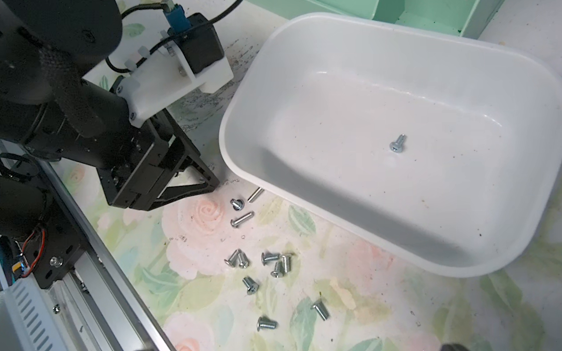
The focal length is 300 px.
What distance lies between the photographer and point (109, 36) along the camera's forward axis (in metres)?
0.160

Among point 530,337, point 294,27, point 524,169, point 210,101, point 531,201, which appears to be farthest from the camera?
point 210,101

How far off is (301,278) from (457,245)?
136 millimetres

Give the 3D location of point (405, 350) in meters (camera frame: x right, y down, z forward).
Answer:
(0.099, 0.129, 0.232)

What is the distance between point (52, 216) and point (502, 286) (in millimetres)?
488

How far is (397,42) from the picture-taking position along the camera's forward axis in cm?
26.1

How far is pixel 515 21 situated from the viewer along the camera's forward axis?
0.293m

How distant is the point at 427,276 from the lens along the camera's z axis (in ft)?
0.803

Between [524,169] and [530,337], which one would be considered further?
[524,169]

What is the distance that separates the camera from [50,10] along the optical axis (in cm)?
14.0

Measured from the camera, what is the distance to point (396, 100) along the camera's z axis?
0.302 meters

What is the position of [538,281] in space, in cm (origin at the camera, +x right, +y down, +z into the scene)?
(19.4, 7.5, 22.0)

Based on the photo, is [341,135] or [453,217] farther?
[341,135]

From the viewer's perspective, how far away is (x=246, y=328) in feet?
0.907

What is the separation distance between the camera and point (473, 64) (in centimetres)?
24.0

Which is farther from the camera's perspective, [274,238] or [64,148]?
[274,238]

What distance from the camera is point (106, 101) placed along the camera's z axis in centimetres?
21.9

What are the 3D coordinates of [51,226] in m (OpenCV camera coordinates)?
(-0.287, 0.060, 0.381)

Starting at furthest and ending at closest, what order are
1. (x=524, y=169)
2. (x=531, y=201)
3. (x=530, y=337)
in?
1. (x=524, y=169)
2. (x=530, y=337)
3. (x=531, y=201)

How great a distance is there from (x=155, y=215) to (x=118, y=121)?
0.147 m

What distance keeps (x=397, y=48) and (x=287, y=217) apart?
0.576 ft

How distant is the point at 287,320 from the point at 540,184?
0.212 metres

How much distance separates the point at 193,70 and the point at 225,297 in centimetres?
19.5
